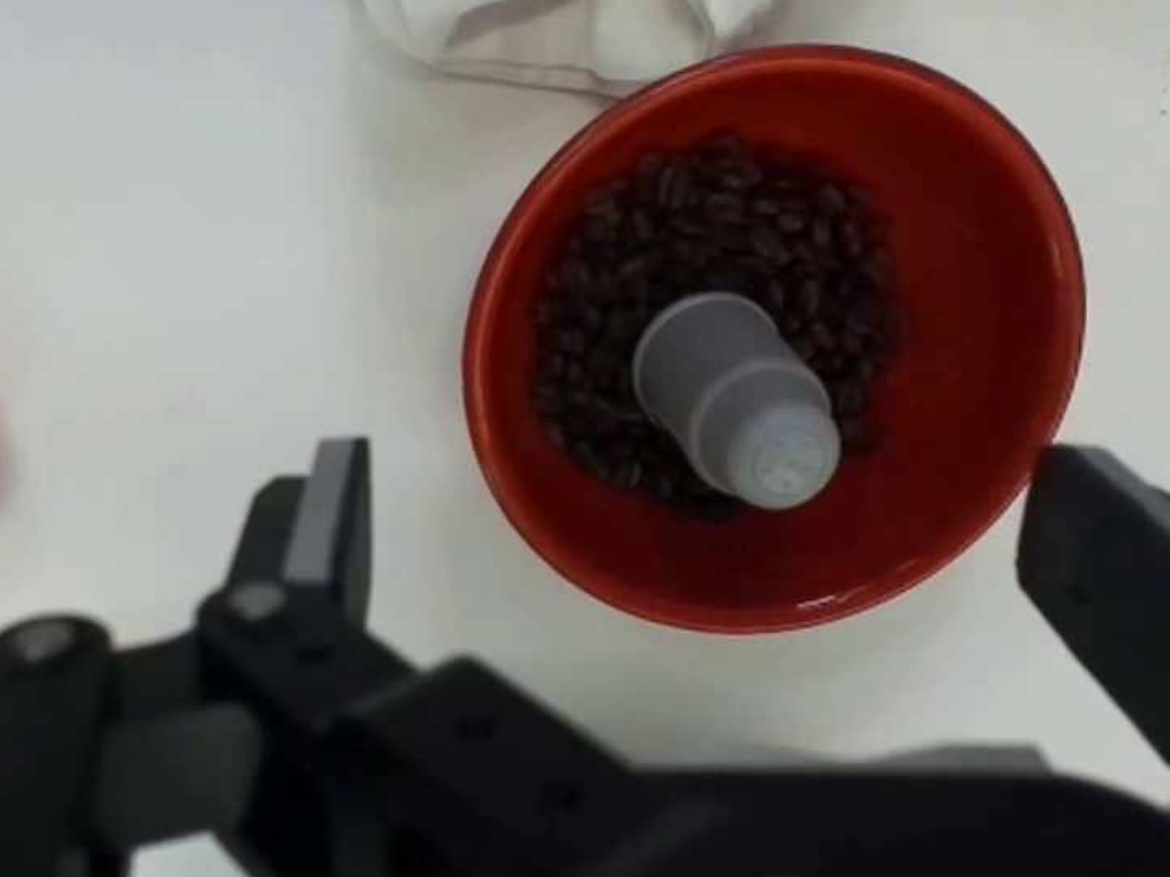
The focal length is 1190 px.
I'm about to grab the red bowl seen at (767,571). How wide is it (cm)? The real width of the red bowl seen at (767,571) is roughly 16.2 centimeters.
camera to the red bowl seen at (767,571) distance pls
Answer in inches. The estimated depth of the red bowl seen at (767,571) from the camera is 13.9 inches.
